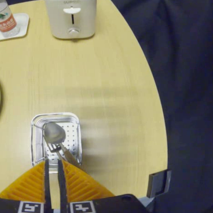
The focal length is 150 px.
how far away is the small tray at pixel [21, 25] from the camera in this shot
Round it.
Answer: 14 inches
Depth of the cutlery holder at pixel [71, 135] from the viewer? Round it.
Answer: 11 inches
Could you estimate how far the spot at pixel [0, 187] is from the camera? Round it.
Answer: 9 inches
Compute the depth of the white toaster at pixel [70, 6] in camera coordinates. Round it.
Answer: 10 inches
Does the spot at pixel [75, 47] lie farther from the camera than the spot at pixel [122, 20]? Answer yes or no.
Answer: No
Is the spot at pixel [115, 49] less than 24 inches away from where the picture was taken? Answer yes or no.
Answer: Yes
